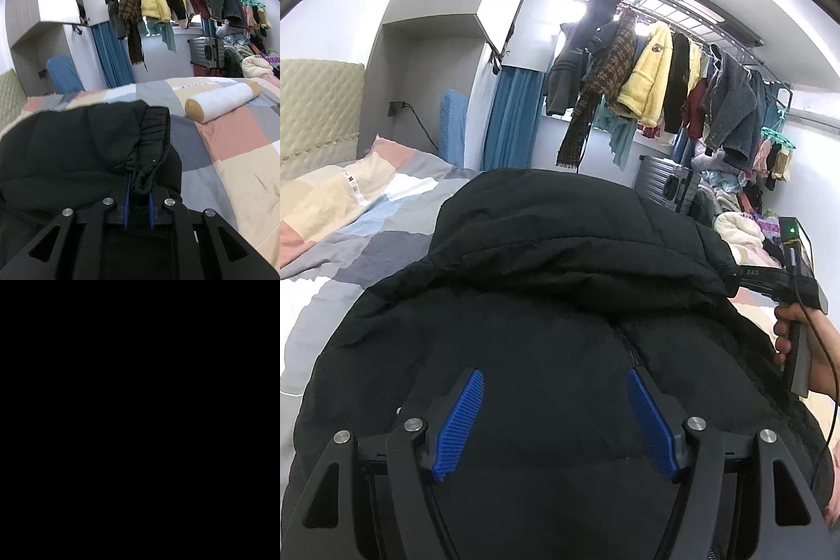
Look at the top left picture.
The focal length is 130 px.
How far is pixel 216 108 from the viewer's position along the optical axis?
30.6cm

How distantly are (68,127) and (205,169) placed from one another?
23.5 cm

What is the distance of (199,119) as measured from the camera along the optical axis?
0.31m

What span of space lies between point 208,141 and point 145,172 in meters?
0.23

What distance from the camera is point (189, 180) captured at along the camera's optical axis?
21.8cm

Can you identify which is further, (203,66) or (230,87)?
(203,66)

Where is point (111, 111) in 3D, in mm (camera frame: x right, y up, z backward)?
(-31, 31, -140)

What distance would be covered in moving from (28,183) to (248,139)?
0.43 meters

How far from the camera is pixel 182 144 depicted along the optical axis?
0.936 feet

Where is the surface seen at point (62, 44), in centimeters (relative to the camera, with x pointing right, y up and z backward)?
(-77.0, 96.5, -90.2)

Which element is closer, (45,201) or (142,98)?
(45,201)

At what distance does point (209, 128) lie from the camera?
0.991 ft

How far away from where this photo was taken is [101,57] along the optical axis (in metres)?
1.65

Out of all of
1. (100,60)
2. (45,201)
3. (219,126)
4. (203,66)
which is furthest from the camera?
(100,60)

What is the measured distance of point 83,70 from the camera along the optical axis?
4.160ft

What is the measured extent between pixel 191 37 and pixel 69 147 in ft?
7.41

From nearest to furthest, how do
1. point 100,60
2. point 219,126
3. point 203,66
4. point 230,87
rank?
1. point 219,126
2. point 230,87
3. point 203,66
4. point 100,60

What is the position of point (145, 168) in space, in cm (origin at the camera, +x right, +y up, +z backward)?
(0.5, -2.2, -10.6)

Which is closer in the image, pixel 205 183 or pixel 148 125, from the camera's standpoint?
pixel 148 125

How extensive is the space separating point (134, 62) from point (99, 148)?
1274 millimetres

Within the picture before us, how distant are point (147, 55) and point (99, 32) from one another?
0.82 meters

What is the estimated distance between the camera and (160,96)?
0.50m

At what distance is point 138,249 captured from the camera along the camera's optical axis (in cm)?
11.6
